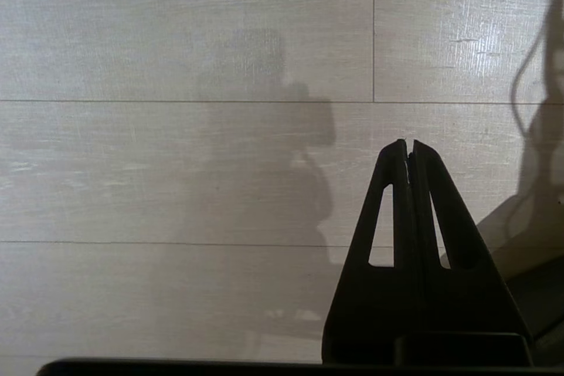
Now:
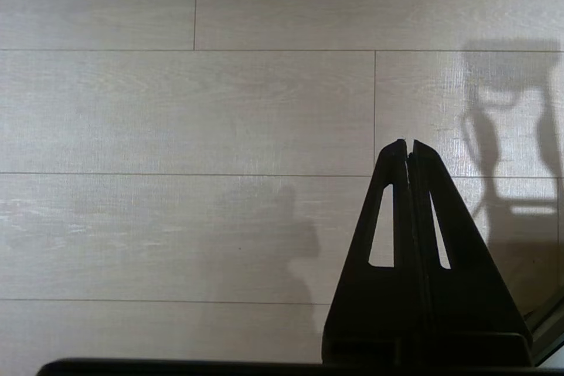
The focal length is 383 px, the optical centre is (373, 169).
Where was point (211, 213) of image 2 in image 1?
[177, 148]
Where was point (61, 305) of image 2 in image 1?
[30, 248]
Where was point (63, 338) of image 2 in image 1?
[41, 279]
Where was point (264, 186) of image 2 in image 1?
[237, 115]
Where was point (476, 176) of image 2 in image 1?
[503, 102]
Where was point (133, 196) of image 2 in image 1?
[78, 129]
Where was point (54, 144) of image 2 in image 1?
out of view
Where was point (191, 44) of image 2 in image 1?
out of view
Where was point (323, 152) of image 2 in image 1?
[308, 72]
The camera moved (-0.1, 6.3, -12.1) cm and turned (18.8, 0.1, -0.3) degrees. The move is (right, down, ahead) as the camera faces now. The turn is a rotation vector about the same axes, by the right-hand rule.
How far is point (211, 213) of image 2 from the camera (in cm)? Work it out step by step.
Same point in image 1: (177, 148)
Lens distortion: small
Without the rotation = (177, 148) rotated by (-18.8, -0.1, 0.3) degrees = (169, 275)
Parallax in y = 275 - 213 = 62 px
Pixels from centre = 275 - 169 = 106 px
Depth = (focal length · move down - pixels from centre · move ahead) / parallax = (383 · 6.3 - 106 · (-12.1)) / 62 = (2412.9 - (-1282.6)) / 62 = 3695.5 / 62 = 59.6 cm
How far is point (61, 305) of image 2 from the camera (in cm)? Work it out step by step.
Same point in image 1: (30, 248)
Lens distortion: small
Without the rotation = (30, 248) rotated by (-18.8, -0.1, 0.3) degrees = (-19, 392)
Parallax in y = 392 - 305 = 87 px
Pixels from centre = 392 - 169 = 223 px
Depth = (focal length · move down - pixels from centre · move ahead) / parallax = (383 · 6.3 - 223 · (-12.1)) / 87 = (2412.9 - (-2698.3)) / 87 = 5111.2 / 87 = 58.7 cm
